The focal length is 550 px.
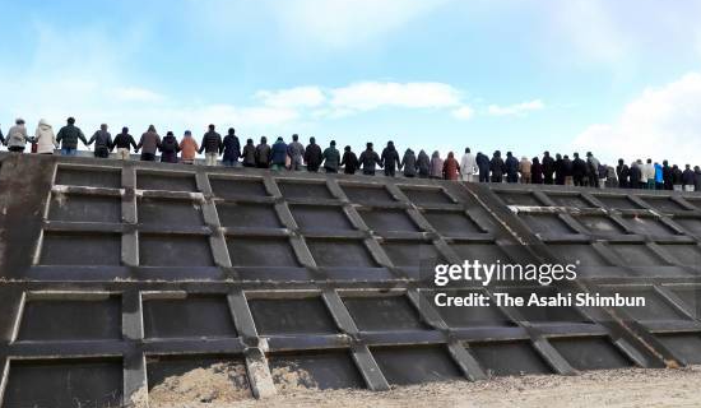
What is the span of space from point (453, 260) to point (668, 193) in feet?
39.9

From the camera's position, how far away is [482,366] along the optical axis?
9111 millimetres

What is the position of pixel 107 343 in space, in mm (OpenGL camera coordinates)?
(-3397, -1953, -7678)

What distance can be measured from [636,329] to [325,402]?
23.5ft

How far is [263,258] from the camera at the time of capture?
10.8m

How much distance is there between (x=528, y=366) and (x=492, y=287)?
2.39m

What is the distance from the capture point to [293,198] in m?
13.5

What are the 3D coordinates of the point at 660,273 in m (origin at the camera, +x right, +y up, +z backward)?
(7.71, -1.73, -13.68)

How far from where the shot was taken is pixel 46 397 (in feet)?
22.4

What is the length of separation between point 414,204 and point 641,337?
608cm

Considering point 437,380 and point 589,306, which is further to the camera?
point 589,306

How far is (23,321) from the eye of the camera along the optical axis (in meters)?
7.94

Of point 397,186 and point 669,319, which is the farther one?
point 397,186

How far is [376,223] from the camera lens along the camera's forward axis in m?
13.3

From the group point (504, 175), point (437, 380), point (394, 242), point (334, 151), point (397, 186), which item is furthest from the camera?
point (504, 175)

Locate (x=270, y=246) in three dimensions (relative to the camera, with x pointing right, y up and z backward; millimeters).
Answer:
(-1641, -880, -11326)

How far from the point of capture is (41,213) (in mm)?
10321

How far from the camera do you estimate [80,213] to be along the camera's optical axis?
10815mm

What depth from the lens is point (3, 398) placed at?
666 cm

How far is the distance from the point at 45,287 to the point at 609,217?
15023 mm

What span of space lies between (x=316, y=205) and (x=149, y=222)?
13.1ft

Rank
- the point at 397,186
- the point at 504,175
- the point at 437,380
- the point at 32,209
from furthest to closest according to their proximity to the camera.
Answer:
1. the point at 504,175
2. the point at 397,186
3. the point at 32,209
4. the point at 437,380

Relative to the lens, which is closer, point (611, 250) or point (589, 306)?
point (589, 306)
